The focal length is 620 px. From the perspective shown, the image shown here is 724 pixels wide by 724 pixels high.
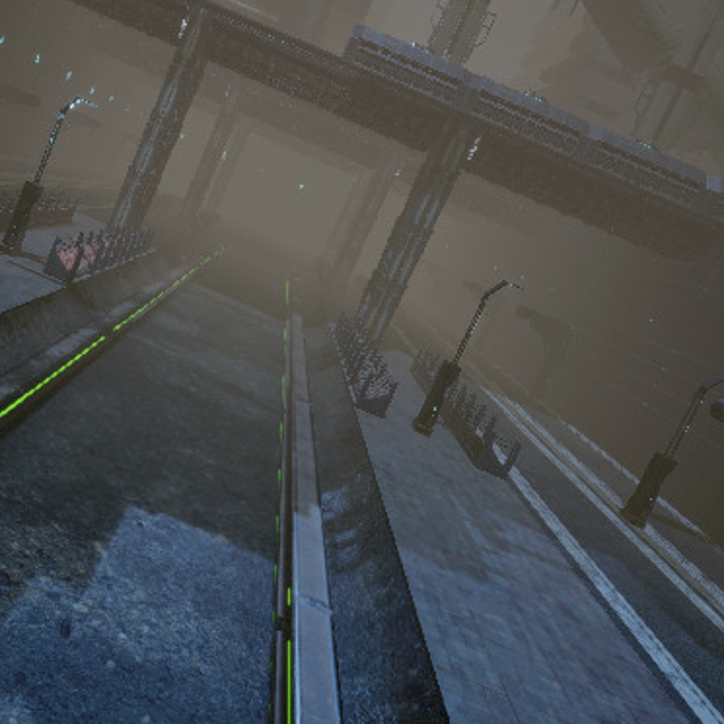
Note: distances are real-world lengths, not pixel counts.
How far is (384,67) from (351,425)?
1723 cm

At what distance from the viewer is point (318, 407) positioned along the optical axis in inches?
872

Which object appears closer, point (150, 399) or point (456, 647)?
point (456, 647)

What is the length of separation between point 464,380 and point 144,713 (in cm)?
2919

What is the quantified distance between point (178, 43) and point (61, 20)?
714 inches

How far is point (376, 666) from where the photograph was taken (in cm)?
1067

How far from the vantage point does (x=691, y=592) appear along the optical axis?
19444 millimetres

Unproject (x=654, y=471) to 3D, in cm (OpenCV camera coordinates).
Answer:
(921, 328, 2292)

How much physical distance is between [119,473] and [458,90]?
2345 cm

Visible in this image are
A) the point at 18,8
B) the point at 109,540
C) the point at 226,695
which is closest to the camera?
the point at 226,695

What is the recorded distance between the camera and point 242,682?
9.43 m

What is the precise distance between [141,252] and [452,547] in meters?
20.2

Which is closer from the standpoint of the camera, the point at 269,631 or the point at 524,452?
the point at 269,631

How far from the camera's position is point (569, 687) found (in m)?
11.6

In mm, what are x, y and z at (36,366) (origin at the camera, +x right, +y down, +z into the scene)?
(-7341, 129, 13217)

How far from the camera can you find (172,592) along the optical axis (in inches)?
404

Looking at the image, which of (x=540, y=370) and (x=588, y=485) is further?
(x=540, y=370)

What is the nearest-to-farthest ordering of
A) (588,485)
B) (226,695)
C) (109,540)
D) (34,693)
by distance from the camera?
(34,693) → (226,695) → (109,540) → (588,485)

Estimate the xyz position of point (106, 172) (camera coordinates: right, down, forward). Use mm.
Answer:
(-27488, -20319, 61379)

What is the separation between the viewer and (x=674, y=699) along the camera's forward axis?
42.9 feet

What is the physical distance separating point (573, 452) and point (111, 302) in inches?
830

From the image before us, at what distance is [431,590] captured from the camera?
1221 cm

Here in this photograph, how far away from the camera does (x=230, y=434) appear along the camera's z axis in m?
17.0
